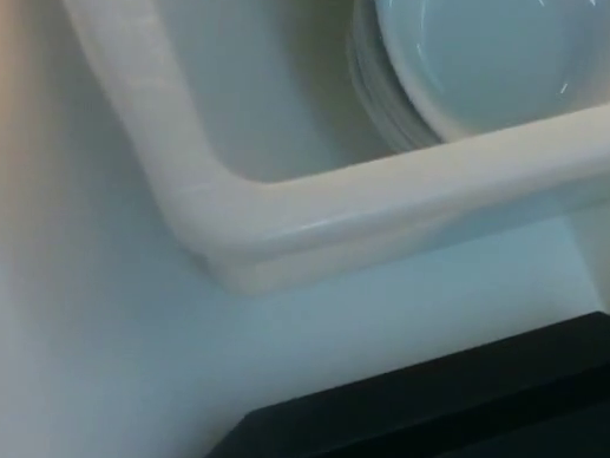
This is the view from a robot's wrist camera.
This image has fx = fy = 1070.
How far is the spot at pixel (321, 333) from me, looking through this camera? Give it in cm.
47.3 cm
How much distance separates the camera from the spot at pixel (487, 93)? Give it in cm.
45.6 cm
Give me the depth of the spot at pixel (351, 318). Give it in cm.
47.8 cm
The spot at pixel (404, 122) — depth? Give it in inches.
17.8 in
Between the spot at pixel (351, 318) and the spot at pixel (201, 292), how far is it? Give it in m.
0.066 m
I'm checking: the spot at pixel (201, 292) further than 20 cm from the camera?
Yep
